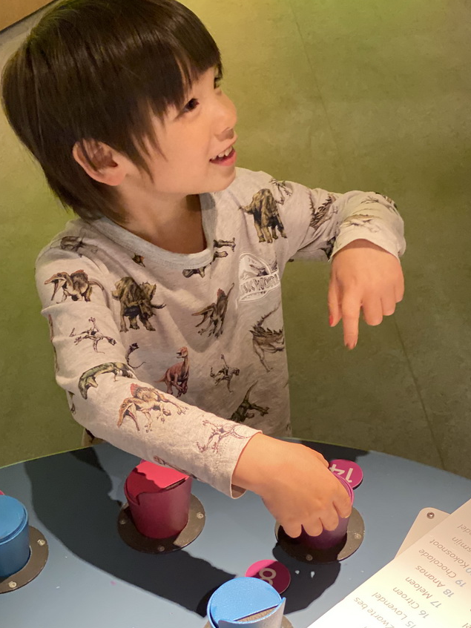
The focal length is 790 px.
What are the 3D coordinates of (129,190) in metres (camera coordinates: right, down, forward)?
(-0.14, -0.16, 1.03)

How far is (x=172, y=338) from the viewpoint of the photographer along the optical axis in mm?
1113

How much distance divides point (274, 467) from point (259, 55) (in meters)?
2.41

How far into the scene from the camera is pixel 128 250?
1.04 metres

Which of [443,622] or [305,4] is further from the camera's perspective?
[305,4]

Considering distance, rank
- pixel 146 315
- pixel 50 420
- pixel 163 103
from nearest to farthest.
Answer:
pixel 163 103 → pixel 146 315 → pixel 50 420

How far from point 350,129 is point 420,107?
273 mm

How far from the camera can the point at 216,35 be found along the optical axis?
3022 mm

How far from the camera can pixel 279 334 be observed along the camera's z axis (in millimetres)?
1270

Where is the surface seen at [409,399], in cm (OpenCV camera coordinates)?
(41, 20, 183)

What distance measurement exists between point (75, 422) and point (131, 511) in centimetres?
100

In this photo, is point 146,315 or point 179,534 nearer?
point 179,534

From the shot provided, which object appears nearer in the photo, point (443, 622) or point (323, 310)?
point (443, 622)

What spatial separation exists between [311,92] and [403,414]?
4.50 feet

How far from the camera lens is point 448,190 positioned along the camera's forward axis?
2326mm

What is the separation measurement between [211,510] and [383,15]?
2.68 metres

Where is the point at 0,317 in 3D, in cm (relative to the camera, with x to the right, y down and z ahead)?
(-62, 1, 208)

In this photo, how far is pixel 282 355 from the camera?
1.30 metres

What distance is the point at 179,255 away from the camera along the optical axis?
1070 millimetres

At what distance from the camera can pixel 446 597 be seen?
77 centimetres

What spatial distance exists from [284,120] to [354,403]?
1158 mm

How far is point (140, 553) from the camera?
2.82ft

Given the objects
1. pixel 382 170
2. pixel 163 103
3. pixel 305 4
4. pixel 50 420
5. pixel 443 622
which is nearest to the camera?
pixel 443 622
